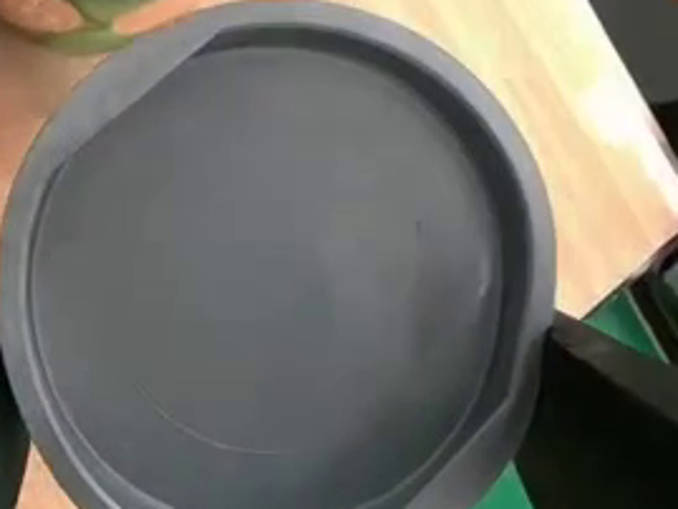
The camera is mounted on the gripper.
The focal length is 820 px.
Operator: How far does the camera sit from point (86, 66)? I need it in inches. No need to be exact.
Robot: 7
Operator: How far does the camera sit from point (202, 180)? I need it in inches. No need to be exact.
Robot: 4
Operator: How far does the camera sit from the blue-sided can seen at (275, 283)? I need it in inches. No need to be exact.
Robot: 4
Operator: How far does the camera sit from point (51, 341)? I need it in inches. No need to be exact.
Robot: 4
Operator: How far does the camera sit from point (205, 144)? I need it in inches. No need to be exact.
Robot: 4
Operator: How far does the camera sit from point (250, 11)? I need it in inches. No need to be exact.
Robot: 3
